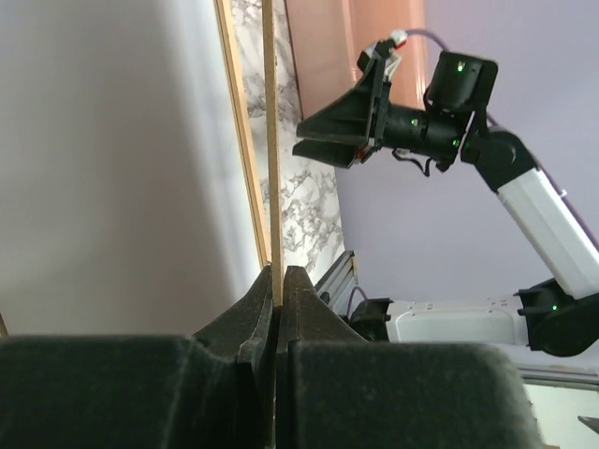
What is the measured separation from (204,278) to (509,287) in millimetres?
704

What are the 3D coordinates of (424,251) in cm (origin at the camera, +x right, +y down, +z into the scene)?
(28.7, 5.2, 85.7)

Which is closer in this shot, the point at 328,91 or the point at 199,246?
the point at 199,246

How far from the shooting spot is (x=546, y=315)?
469 millimetres

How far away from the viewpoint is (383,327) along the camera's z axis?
1.865 ft

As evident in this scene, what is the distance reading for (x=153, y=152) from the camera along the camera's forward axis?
1.112 feet

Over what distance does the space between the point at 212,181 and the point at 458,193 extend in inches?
22.67

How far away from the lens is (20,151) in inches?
9.19

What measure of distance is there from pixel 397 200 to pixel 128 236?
25.69 inches

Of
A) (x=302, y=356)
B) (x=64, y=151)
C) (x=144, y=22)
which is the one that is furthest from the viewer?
(x=144, y=22)

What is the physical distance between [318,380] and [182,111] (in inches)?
15.48

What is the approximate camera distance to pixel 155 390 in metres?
0.030

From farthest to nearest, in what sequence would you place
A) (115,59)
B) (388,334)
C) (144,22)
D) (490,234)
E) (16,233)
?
(490,234), (388,334), (144,22), (115,59), (16,233)

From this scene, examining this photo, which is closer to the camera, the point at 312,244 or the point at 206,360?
the point at 206,360

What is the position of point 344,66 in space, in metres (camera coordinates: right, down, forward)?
(0.070, -0.266, 0.599)

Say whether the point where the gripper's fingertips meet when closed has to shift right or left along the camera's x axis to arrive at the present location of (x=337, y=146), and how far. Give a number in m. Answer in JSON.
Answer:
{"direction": "right", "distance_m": 0.055}

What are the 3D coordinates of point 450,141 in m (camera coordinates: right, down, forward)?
(0.184, -0.108, 0.452)

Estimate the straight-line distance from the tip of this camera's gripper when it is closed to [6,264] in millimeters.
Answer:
191

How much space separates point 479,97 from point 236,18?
32.7 centimetres

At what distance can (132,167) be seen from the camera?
315mm

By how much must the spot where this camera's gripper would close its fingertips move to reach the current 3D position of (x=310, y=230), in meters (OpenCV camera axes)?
(0.022, -0.016, 0.539)

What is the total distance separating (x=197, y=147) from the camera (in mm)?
397

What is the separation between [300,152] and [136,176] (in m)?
0.239

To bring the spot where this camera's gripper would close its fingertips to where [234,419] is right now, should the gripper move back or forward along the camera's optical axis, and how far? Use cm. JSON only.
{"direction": "back", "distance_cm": 9.6}

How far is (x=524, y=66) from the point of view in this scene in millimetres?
680

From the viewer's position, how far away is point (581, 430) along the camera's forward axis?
888mm

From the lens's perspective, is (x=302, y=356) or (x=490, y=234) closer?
(x=302, y=356)
